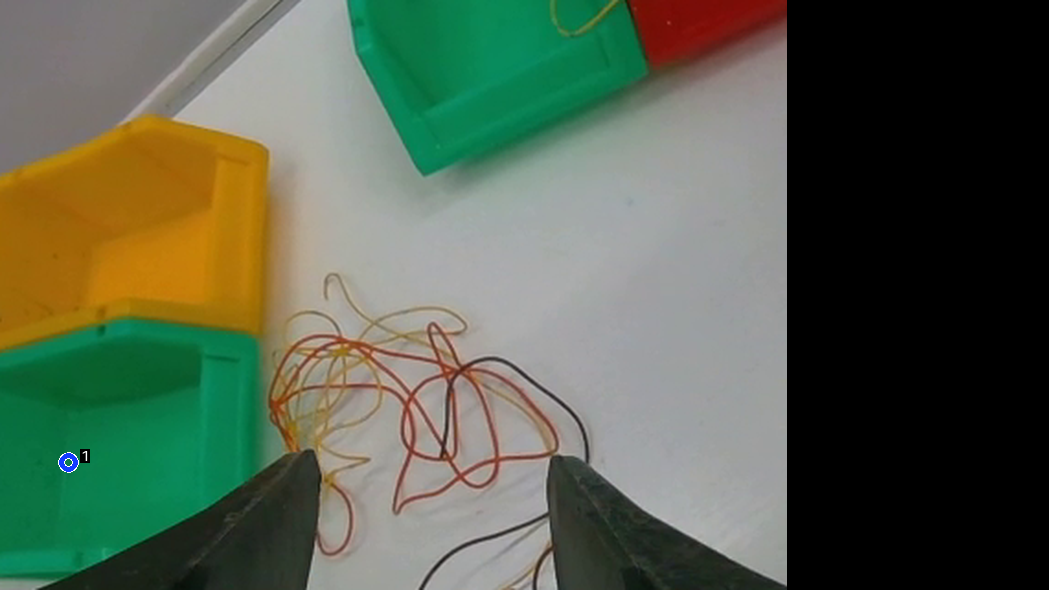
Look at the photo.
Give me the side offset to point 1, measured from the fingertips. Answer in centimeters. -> 24 centimetres left.
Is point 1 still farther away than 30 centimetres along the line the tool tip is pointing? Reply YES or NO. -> NO.
